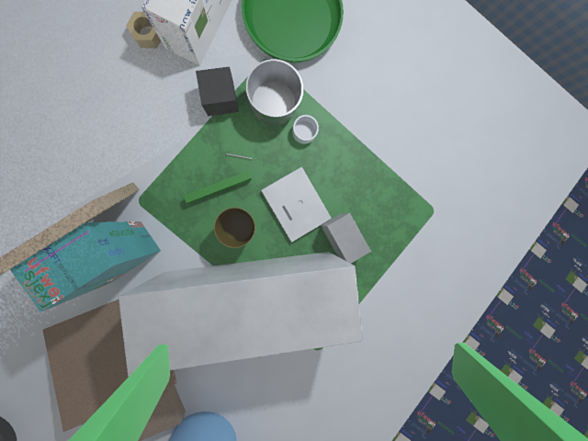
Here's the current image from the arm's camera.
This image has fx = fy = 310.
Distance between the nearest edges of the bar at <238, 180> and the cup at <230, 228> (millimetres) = 33
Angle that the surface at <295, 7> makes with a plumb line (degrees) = 90
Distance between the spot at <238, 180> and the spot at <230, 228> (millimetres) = 71
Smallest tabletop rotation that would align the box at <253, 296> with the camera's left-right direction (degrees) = 6
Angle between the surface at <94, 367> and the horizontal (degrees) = 15
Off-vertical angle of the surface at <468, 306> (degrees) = 90
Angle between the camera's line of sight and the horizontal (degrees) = 85
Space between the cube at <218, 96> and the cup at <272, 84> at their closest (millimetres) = 16
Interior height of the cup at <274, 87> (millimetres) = 51
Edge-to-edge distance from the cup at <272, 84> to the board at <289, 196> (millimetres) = 69
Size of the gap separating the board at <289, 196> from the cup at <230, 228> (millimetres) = 32
